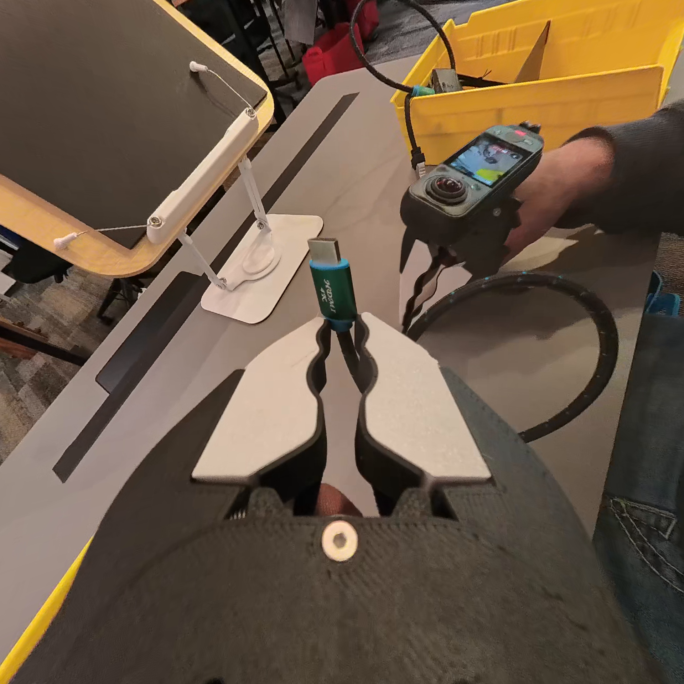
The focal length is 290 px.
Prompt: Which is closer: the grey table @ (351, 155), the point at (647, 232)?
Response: The point at (647, 232)

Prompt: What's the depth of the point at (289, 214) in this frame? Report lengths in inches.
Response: Approximately 21.1 inches

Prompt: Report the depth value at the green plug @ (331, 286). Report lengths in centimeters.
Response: Approximately 12.0 centimeters

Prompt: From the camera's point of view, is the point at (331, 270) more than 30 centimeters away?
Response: No

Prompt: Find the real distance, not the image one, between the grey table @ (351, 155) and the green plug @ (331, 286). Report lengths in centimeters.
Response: Approximately 56.4 centimeters

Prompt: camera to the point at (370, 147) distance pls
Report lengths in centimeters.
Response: Approximately 55.5 centimeters

